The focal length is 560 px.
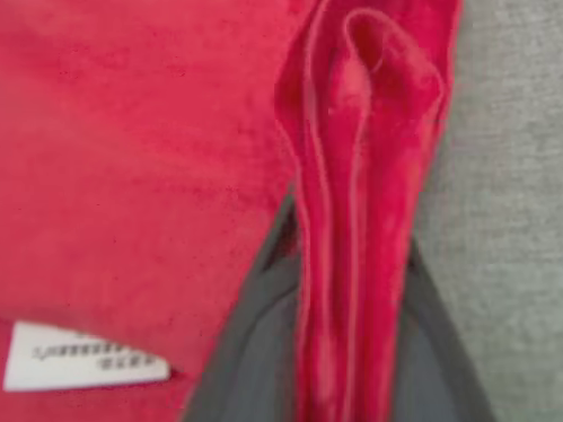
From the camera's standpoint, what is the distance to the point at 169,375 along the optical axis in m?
0.09

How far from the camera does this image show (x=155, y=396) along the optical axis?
9.0cm

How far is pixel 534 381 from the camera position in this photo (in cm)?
8.2

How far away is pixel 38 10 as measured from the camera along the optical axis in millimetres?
123

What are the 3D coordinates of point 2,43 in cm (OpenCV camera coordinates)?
(-5.9, -3.6, 12.2)

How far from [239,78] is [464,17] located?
0.05 meters

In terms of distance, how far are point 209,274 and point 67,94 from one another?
51 mm

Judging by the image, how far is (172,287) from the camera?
0.306 ft

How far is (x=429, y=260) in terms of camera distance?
0.09 m

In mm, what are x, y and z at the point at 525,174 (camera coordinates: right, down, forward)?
(43, -6, 93)

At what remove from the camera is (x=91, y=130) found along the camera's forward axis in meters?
0.11

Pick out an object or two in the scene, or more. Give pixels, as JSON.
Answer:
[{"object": "white label", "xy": [81, 358]}]

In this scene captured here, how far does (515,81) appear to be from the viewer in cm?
10.0

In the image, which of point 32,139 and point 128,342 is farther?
point 32,139

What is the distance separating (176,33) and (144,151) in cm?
2.8

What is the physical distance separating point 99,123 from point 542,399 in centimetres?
9.1
